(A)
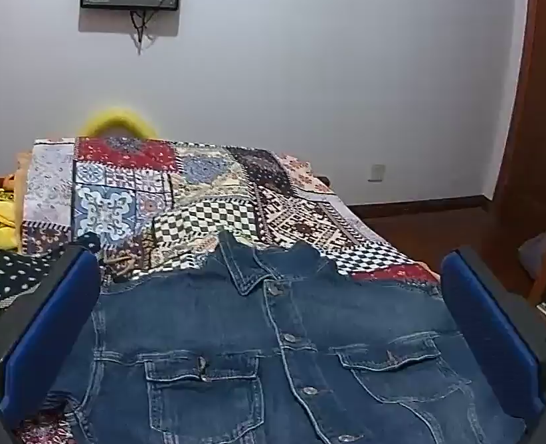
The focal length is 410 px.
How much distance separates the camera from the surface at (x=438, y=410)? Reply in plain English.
That's 352 millimeters.
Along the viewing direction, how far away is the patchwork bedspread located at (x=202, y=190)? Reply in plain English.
Depth: 846 millimeters.
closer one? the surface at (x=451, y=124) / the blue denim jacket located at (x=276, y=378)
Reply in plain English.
Should be the blue denim jacket located at (x=276, y=378).
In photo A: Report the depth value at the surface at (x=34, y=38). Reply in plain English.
Maybe 1273 millimeters.
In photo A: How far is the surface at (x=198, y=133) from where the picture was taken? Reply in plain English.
1663 millimeters or so.
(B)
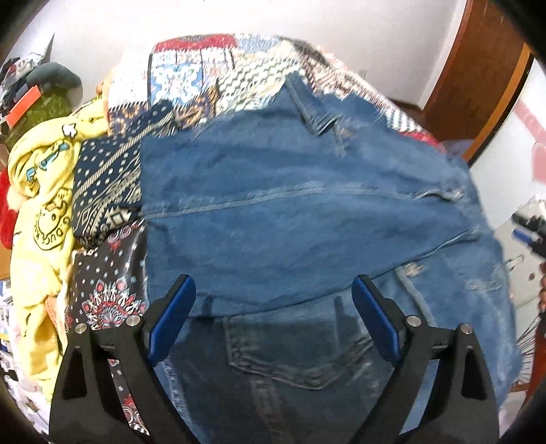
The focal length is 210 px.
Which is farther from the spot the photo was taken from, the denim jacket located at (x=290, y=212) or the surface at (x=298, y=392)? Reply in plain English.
The denim jacket located at (x=290, y=212), by depth.
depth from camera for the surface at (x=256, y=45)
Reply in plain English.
Somewhere near 428 millimeters.
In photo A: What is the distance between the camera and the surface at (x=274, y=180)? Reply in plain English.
It's about 963 millimeters away.
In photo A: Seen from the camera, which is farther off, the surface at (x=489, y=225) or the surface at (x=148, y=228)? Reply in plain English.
The surface at (x=489, y=225) is farther.
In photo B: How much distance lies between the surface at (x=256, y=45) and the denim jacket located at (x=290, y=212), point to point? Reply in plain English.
It's about 537 millimeters.
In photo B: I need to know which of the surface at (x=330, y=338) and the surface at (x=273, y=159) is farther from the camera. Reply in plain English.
the surface at (x=273, y=159)
